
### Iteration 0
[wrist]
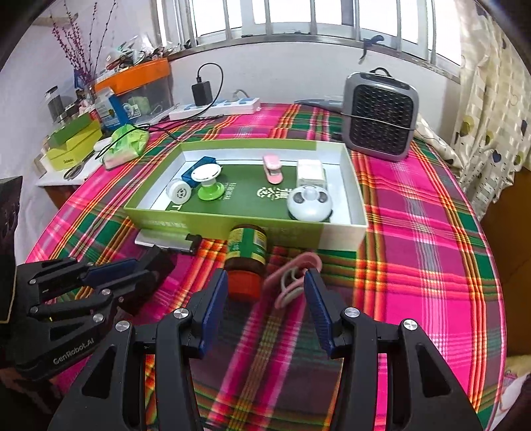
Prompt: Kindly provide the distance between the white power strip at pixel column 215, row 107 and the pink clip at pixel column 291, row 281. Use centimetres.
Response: roughly 46.7 centimeters

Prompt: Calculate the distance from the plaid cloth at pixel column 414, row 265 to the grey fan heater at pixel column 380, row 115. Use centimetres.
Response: Close to 20.7 centimeters.

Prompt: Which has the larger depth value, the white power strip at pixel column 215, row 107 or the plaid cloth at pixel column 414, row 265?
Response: That's the white power strip.


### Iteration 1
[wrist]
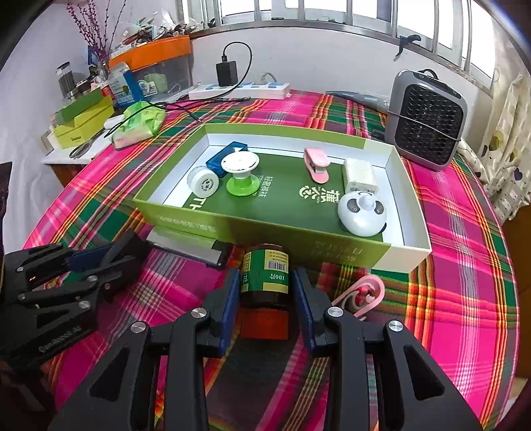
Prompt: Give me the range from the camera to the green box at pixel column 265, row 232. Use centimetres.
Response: That's 13.4 centimeters.


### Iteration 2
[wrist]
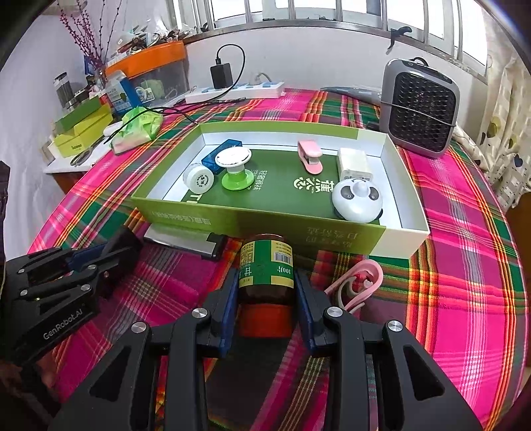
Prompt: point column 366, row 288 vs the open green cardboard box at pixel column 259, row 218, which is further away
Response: Looks like the open green cardboard box at pixel column 259, row 218.

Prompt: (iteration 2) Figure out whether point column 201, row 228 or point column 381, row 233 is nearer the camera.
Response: Point column 381, row 233 is in front.

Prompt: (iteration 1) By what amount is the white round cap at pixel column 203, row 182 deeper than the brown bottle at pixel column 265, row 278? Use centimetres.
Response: The white round cap at pixel column 203, row 182 sits 7.4 centimeters further back.


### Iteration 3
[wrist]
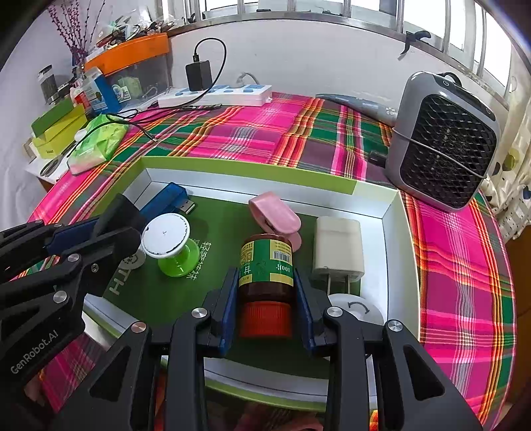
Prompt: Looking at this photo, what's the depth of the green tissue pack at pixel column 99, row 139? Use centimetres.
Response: Around 22.7 centimeters.


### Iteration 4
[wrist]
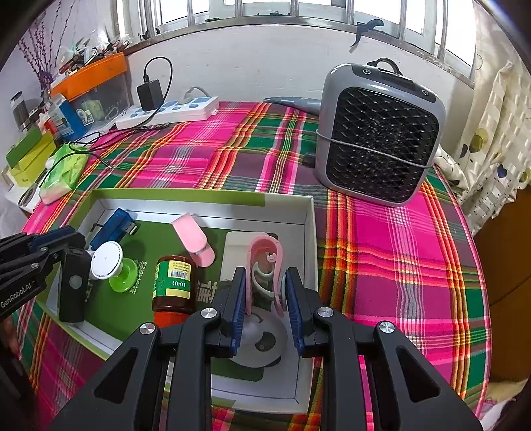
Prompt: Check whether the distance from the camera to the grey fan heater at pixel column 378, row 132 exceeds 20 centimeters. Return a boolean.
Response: false

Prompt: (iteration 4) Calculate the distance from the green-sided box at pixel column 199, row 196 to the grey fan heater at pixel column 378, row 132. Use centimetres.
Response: My estimate is 16.0 centimeters.

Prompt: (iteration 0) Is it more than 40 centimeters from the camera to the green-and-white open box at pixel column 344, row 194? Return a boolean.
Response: false

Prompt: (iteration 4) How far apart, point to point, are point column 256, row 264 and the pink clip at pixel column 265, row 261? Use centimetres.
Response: Roughly 0.6 centimeters.

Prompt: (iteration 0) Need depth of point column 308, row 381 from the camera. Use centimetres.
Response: It's 10.5 centimeters away.

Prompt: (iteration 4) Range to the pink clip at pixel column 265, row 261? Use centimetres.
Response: Somewhere near 12.9 centimeters.

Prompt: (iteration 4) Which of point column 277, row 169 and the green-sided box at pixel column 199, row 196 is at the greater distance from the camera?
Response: It would be point column 277, row 169.

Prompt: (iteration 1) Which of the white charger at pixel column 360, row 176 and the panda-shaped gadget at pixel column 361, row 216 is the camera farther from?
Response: The white charger sits farther back.

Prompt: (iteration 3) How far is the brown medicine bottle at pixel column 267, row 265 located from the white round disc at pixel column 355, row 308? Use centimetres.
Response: The distance is about 5.3 centimeters.

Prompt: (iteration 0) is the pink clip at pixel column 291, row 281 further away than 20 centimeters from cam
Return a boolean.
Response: false

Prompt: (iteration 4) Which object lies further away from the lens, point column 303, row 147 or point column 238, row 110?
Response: I think point column 238, row 110.

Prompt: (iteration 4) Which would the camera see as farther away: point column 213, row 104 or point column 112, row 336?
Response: The more distant is point column 213, row 104.

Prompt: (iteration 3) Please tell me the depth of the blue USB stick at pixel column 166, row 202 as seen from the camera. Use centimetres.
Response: The blue USB stick at pixel column 166, row 202 sits about 15.5 centimeters away.

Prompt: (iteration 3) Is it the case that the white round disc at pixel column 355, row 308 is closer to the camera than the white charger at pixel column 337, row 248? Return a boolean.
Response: true

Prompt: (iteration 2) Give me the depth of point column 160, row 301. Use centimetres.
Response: I'd say 13.1 centimeters.

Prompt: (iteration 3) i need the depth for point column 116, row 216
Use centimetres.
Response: Approximately 9.9 centimeters.

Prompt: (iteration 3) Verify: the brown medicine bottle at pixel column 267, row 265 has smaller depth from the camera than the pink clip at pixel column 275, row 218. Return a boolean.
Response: true

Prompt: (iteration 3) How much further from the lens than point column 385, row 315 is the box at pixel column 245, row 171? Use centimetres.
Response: 5.0 centimeters behind.

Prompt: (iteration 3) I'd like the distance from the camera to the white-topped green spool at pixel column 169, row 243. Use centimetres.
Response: It's about 11.1 centimeters away.

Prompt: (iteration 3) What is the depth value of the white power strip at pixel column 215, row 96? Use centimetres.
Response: Roughly 32.7 centimeters from the viewpoint.

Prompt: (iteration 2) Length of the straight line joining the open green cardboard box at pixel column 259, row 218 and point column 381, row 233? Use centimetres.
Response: Approximately 8.1 centimeters.

